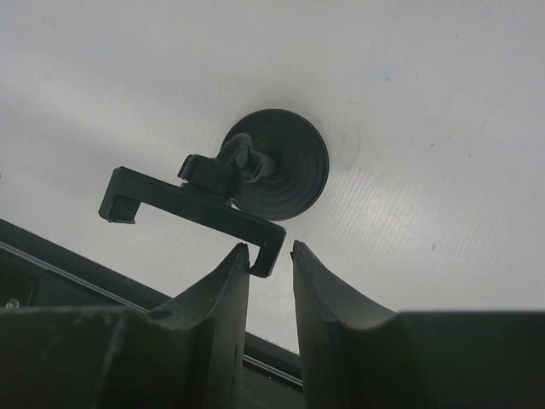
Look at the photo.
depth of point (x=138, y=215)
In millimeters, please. 364 millimeters
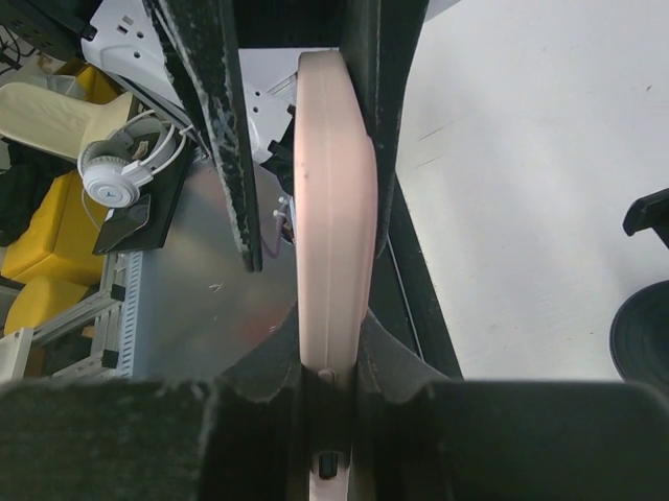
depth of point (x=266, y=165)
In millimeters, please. 453 millimeters
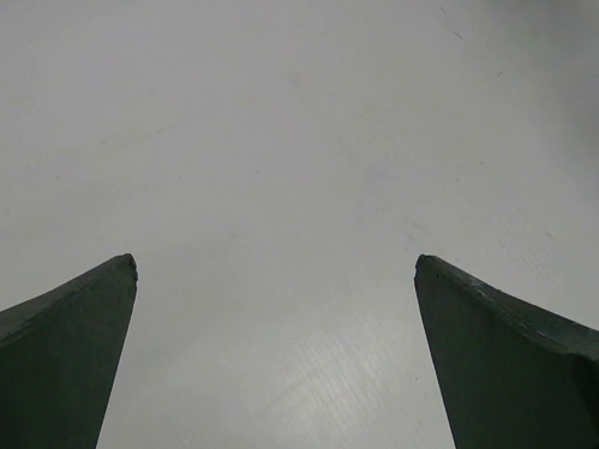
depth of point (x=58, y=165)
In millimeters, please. 424 millimeters
